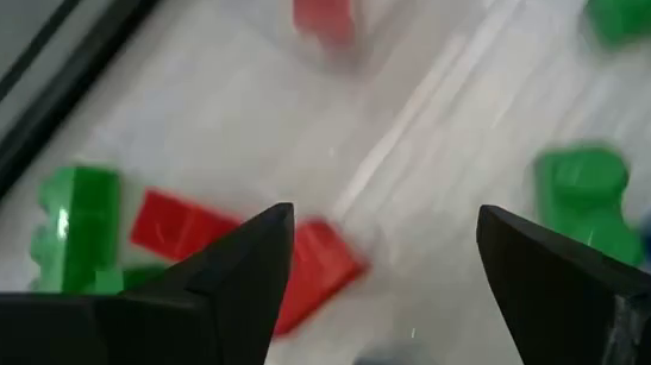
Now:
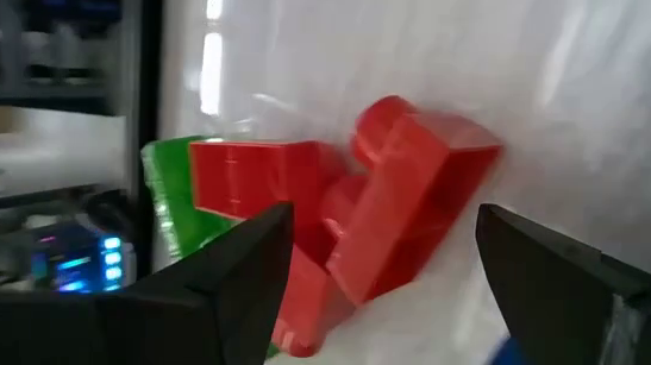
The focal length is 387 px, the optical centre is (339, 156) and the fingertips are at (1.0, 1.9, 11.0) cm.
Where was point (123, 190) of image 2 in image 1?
out of view
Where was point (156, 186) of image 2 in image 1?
[63, 204]
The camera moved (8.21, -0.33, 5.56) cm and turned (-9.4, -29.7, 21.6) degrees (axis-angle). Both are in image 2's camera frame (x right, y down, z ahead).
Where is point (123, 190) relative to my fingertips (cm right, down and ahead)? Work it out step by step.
Same point in image 1: out of view, so can't triangulate
Estimated depth: about 29.0 cm
Right of the camera = (x - centre x) * depth / focal length = (123 - 339) * 29.0 / 387 = -16.2 cm
Down from the camera = (y - centre y) * depth / focal length = (190 - 156) * 29.0 / 387 = 2.5 cm
From the fingertips = (right, down, depth) - fingertips = (-16.2, 2.5, 29.0) - (1.0, 1.9, 11.0) = (-17.2, 0.6, 18.0) cm
Would closing now pinch that exact spot? no
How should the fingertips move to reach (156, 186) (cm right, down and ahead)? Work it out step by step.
Same point in image 1: (63, 204)
Lens distortion: small
Without the rotation = (63, 204) rotated by (9.4, 29.7, -21.6) degrees = (316, 184)
Shift in x = 316 - 156 = 160 px
Pixels from centre = 316 - 339 = -23 px
Depth = (focal length * move right - pixels from centre * move ahead) / shift = (387 * 8.21 - (-23) * 5.56) / 160 = (3177.27 - (-127.88)) / 160 = 3305.15 / 160 = 20.7 cm
Right of the camera = (x - centre x) * depth / focal length = (156 - 339) * 20.7 / 387 = -9.8 cm
Down from the camera = (y - centre y) * depth / focal length = (186 - 156) * 20.7 / 387 = 1.6 cm
From the fingertips = (right, down, depth) - fingertips = (-9.8, 1.6, 20.7) - (1.0, 1.9, 11.0) = (-10.8, -0.3, 9.7) cm
Would closing now pinch that exact spot? no
